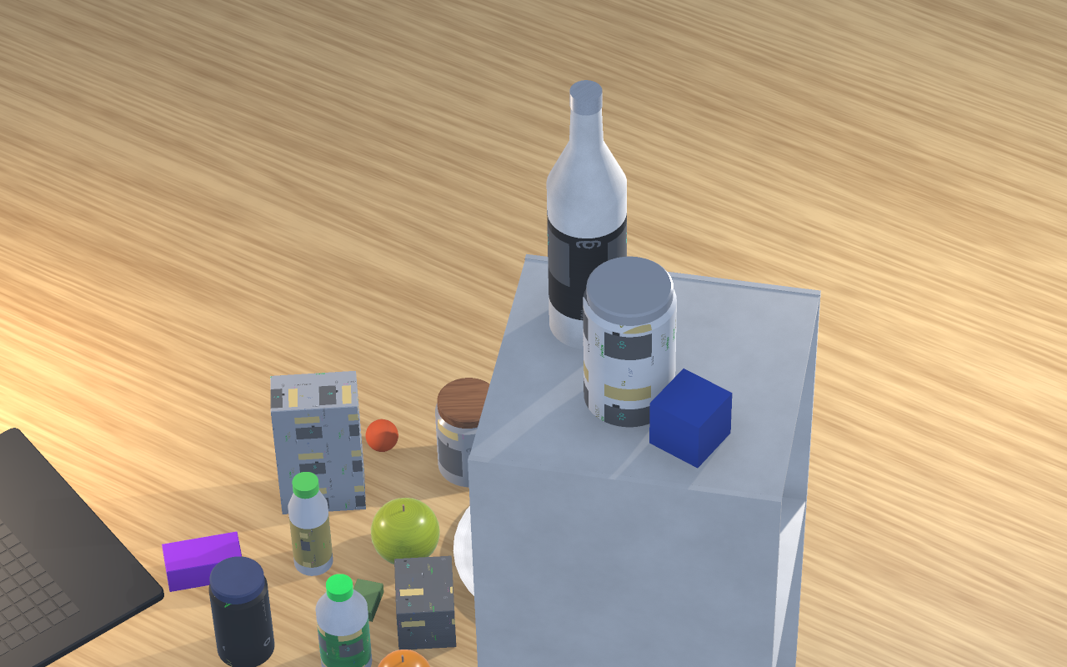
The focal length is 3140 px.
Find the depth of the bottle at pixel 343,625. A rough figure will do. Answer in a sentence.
It's roughly 3.5 m from the lens.
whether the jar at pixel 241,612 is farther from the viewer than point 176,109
nope
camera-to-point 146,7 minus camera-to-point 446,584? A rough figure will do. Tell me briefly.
Just about 0.8 m.
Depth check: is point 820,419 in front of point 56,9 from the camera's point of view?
yep
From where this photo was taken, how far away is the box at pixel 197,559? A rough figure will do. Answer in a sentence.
The camera is 3.6 m from the box at pixel 197,559.
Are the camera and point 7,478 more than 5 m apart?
nope
